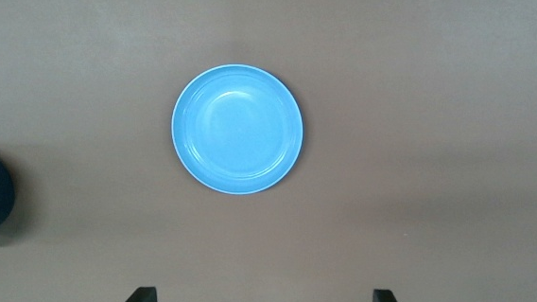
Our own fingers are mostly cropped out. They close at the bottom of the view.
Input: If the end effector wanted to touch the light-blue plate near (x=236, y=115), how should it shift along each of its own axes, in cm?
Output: 7.1 cm to the left, 8.7 cm up, 41.4 cm forward
